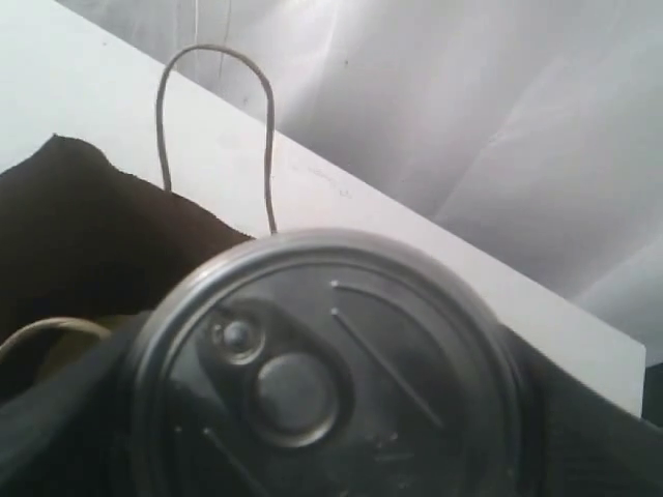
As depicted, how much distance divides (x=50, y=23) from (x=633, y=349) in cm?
91.1

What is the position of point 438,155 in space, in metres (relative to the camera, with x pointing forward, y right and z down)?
(0.731, 0.155, -0.099)

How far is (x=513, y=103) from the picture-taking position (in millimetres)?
614

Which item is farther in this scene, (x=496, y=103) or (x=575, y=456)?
(x=496, y=103)

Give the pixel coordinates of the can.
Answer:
[332, 362]

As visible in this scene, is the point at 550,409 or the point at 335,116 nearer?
the point at 550,409

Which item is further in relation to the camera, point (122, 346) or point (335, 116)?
point (335, 116)

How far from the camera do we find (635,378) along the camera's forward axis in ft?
2.042

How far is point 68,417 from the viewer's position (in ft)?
0.251

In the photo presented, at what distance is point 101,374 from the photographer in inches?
3.46

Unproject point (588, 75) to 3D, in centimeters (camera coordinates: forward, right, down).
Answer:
(55.3, 27.8, -16.1)

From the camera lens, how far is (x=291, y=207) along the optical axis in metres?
0.650

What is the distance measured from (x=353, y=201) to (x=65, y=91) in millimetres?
406

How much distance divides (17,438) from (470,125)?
660 millimetres

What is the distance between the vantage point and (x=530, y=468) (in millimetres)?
97

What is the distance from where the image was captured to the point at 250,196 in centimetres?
64.8

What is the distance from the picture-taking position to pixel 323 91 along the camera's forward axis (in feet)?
2.415

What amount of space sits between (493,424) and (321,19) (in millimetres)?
635
